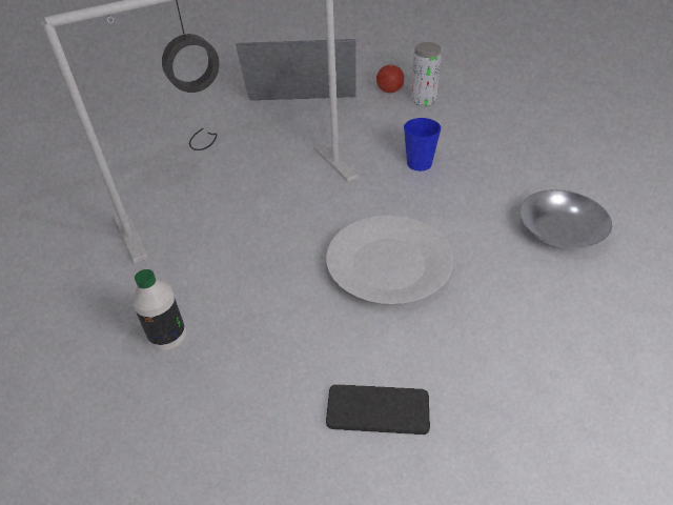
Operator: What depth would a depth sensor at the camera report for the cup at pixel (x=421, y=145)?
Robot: 1.2 m
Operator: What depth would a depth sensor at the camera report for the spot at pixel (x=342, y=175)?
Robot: 1.3 m
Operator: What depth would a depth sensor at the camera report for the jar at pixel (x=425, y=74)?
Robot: 1.4 m
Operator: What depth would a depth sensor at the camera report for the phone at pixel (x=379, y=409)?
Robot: 0.8 m
